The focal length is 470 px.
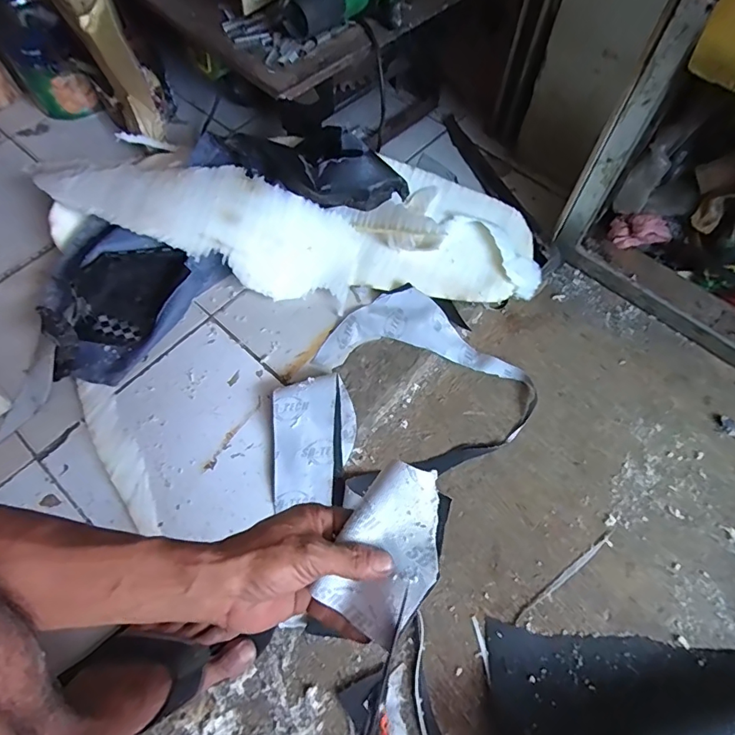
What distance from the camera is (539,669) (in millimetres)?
526

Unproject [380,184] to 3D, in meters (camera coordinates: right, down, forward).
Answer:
(0.019, -0.270, 0.692)

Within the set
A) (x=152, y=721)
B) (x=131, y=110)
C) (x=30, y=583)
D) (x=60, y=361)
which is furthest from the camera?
(x=131, y=110)

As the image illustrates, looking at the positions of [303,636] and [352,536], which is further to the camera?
[303,636]

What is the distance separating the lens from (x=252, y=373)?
68.2cm

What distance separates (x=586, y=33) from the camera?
0.719 meters

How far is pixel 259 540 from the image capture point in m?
0.336

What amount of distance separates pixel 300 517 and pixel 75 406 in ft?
1.499

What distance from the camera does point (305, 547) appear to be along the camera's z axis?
0.333 metres

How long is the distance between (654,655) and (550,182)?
2.540ft

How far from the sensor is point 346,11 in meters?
0.621

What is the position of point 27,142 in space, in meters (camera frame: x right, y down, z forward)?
(-0.648, -0.430, 0.893)

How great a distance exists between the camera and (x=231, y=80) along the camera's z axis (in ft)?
2.894

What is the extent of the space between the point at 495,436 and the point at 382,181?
405mm

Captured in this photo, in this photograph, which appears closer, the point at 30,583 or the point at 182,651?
the point at 30,583

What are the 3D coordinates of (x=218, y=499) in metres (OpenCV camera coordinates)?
(-0.193, 0.170, 0.604)

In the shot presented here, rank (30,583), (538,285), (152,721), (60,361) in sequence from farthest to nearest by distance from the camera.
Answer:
(538,285)
(60,361)
(152,721)
(30,583)

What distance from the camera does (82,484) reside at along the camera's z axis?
1.991 ft

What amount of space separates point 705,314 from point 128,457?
880 mm

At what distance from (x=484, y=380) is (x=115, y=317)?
565 millimetres

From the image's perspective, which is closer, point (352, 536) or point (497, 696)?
point (352, 536)

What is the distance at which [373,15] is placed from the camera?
653 millimetres

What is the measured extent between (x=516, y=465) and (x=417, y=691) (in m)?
0.297
